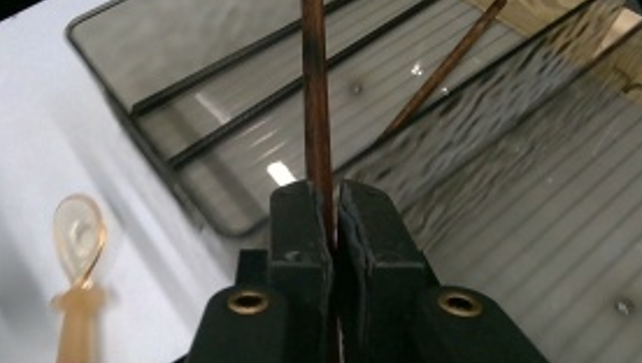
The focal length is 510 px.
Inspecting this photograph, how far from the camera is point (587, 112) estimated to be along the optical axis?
0.289 m

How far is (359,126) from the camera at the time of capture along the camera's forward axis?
29.8 centimetres

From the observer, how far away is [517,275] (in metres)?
0.249

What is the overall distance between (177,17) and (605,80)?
0.740ft

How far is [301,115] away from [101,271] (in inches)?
5.63

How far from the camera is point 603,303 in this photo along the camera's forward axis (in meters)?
0.242

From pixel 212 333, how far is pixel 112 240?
0.225 meters

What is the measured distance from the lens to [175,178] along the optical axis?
0.195m

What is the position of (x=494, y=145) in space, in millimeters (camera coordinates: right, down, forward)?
(69, -14, 210)

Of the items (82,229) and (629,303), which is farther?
(82,229)

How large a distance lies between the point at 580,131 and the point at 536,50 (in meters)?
0.080

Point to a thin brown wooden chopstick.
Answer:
(315, 54)

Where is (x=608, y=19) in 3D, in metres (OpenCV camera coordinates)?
(0.152, -0.086, 0.283)

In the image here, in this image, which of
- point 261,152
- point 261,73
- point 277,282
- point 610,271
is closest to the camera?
point 277,282

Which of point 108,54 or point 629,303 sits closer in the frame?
point 629,303

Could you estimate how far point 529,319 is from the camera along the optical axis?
0.782 ft

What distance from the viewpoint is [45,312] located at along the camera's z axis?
24.2 centimetres

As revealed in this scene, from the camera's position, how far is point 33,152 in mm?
296
